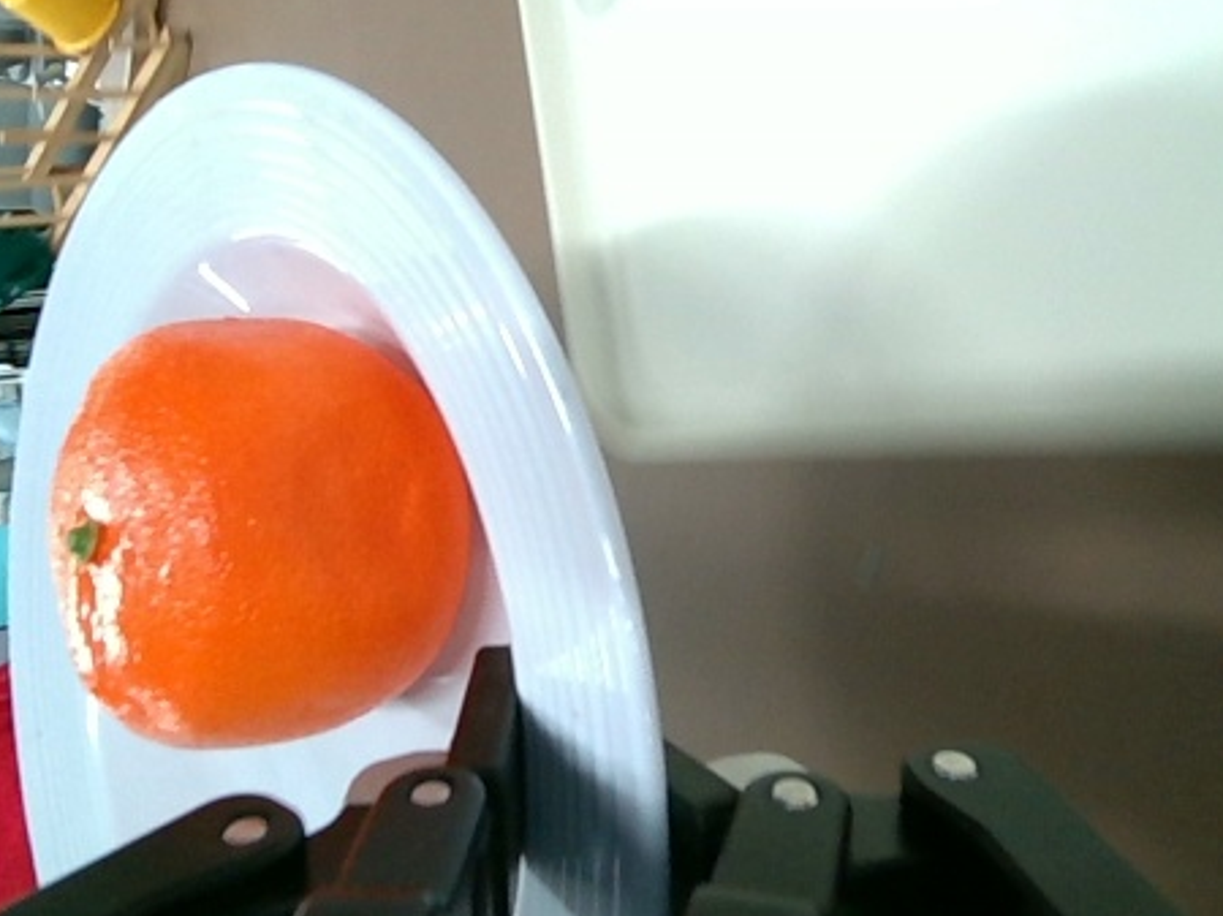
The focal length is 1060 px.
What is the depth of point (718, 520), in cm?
34.0
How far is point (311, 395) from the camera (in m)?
0.181
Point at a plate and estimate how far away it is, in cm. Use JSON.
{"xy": [267, 194], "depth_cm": 18.3}
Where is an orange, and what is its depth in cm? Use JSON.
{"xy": [262, 493], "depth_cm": 16.9}
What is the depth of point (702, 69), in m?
0.321
